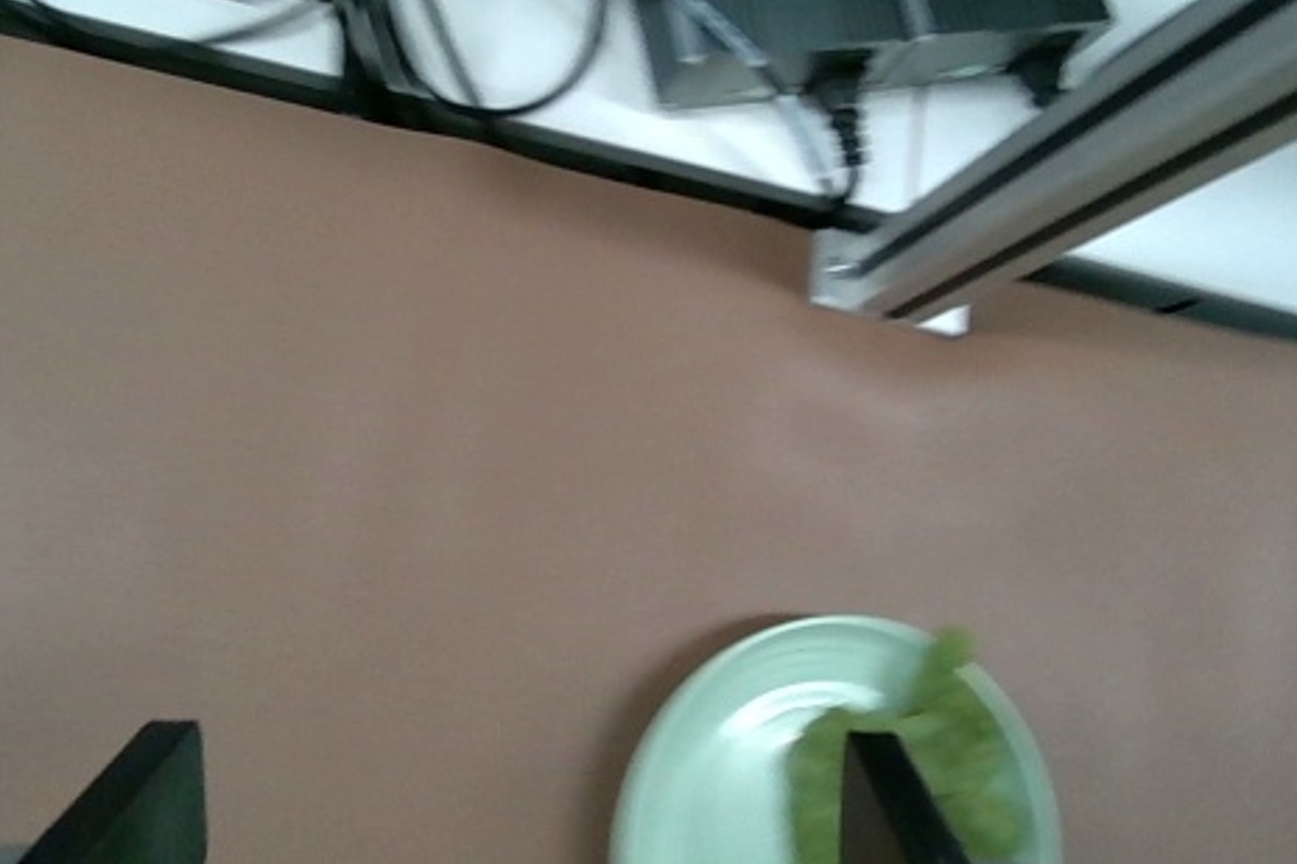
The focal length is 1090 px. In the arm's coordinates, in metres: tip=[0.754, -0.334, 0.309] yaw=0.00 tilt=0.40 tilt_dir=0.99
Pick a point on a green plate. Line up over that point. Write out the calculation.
Green plate: at (711, 837)
Spot straight below the gripper: (411, 693)
Error right in the picture ≈ 0.128 m
Error up in the picture ≈ -0.063 m
Picture right, in the arm's axes = (cos(yaw), sin(yaw)) = (cos(0.00), sin(0.00)) = (1.000, 0.000)
Picture up, in the arm's axes = (-sin(yaw), cos(yaw)) = (0.000, 1.000)
Move = error right × picture right + error up × picture up = 0.128 × (1.000, 0.000) + (-0.063) × (0.000, 1.000) = (0.128, -0.063) m
Goal = tip + move = (0.754, -0.334) + (0.128, -0.063) = (0.882, -0.397) m
Distance to move = √(0.128² + (-0.063)²) = 0.143 m
Lined up to begin with (within 0.02 m)? 0.143 ≥ 0.02, so no
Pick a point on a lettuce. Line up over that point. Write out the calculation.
Lettuce: at (962, 731)
Spot straight below the gripper: (411, 693)
Error right in the picture ≈ 0.245 m
Error up in the picture ≈ -0.023 m
Picture right, in the arm's axes = (cos(yaw), sin(yaw)) = (cos(0.00), sin(0.00)) = (1.000, 0.000)
Picture up, in the arm's axes = (-sin(yaw), cos(yaw)) = (0.000, 1.000)
Move = error right × picture right + error up × picture up = 0.245 × (1.000, 0.000) + (-0.023) × (0.000, 1.000) = (0.245, -0.023) m
Goal = tip + move = (0.754, -0.334) + (0.245, -0.023) = (0.999, -0.357) m
Distance to move = √(0.245² + (-0.023)²) = 0.246 m
Lined up to begin with (within 0.02 m)? 0.246 ≥ 0.02, so no
